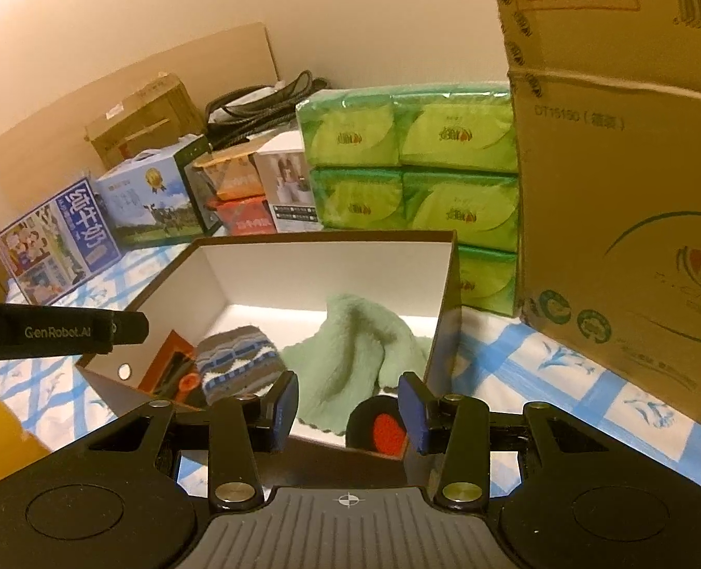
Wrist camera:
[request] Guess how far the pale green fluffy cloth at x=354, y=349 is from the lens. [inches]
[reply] about 14.5 inches
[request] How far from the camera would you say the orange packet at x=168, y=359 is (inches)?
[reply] about 17.3 inches
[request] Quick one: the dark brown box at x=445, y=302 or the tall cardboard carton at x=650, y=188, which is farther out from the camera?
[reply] the dark brown box
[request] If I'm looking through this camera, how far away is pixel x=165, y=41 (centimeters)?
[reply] about 129.3 centimeters
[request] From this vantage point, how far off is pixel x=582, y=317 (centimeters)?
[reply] about 32.5 centimeters
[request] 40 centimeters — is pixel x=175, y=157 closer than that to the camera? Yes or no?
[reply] no
